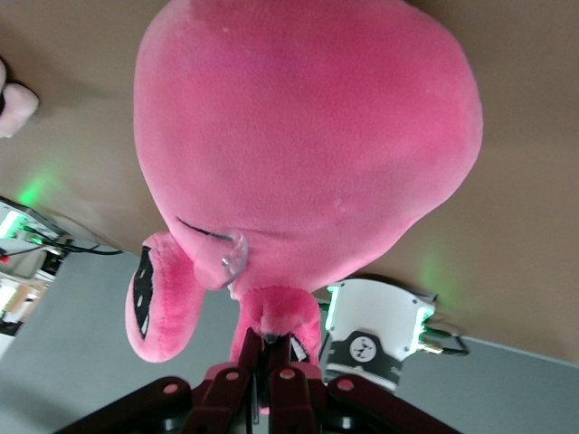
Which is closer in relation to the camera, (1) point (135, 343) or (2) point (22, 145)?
(1) point (135, 343)

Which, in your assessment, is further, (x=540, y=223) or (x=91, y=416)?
(x=540, y=223)

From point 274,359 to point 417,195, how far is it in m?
0.091

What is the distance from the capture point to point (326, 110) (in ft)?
0.449

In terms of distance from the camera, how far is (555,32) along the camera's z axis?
0.625 feet

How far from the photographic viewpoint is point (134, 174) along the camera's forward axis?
0.529 meters

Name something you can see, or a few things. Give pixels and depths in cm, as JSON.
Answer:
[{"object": "pink toy", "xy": [308, 154], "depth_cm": 13.9}]

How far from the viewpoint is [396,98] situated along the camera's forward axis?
13.9 centimetres

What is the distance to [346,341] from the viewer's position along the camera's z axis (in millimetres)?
554

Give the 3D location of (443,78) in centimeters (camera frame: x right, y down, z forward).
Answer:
(6.3, -5.8, 14.3)

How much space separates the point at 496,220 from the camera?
346mm

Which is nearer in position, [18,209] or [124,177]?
[124,177]

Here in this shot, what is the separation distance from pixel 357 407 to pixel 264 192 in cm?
8.4

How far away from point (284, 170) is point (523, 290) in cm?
45.1

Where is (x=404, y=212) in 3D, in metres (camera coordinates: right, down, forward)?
(0.051, -0.002, 0.156)

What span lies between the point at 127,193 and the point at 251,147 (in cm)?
54.5

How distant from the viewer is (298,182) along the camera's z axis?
141 millimetres

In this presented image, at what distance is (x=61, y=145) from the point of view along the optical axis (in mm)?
523
